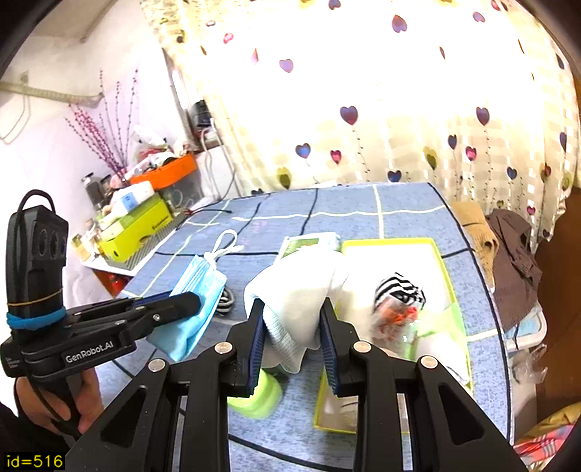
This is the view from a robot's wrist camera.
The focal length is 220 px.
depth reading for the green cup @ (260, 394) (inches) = 6.6
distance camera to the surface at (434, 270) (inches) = 11.5
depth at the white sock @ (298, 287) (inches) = 4.4
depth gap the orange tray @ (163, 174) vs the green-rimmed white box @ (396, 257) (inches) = 13.7
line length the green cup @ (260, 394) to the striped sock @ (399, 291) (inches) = 7.4
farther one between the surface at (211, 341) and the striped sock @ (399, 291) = surface at (211, 341)
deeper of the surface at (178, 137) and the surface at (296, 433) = surface at (178, 137)
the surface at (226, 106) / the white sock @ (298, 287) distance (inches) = 27.7
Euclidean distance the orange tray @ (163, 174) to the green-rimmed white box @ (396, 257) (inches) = 30.6
